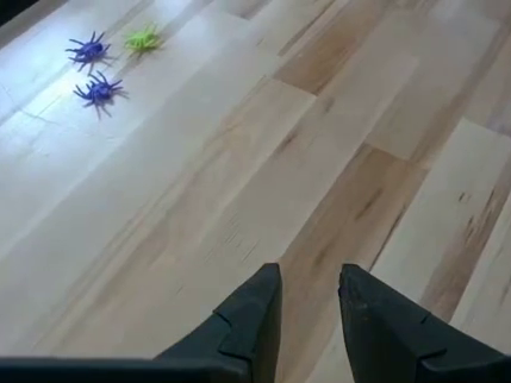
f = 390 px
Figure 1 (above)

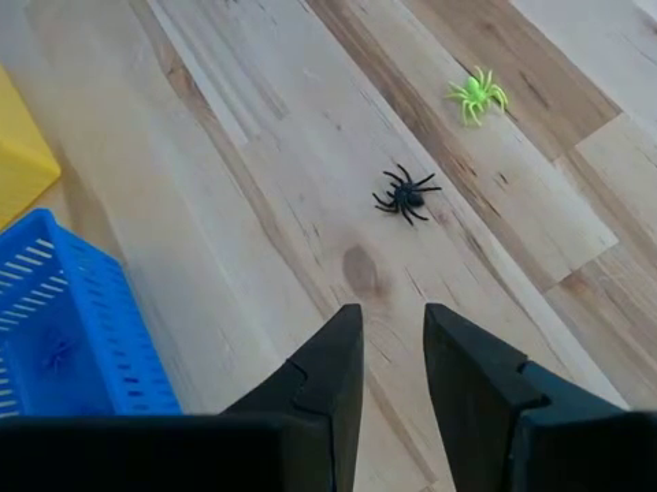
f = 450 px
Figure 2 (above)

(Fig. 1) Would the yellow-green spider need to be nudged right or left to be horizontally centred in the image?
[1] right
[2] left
1
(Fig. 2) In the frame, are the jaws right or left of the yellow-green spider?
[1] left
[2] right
1
